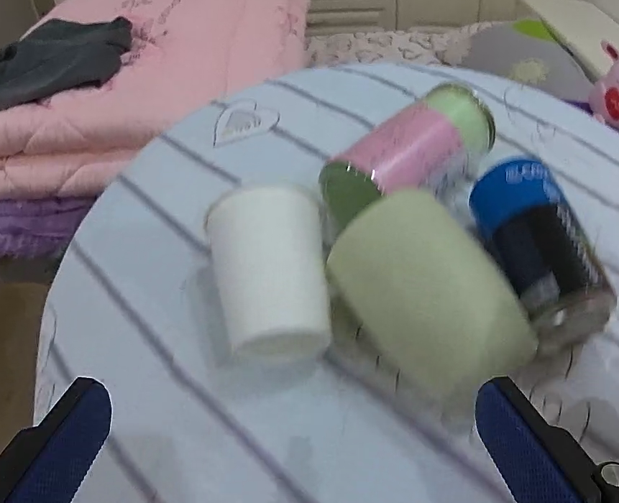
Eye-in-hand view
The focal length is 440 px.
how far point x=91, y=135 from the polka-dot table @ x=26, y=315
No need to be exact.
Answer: Not in view
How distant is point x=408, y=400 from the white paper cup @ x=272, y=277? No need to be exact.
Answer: About 4 inches
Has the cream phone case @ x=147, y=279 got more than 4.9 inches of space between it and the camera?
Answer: No cream phone case in this image
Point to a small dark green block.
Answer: Not visible
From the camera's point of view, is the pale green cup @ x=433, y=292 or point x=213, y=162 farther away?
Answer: Point x=213, y=162
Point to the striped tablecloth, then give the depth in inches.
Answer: x=228, y=500, 7 inches
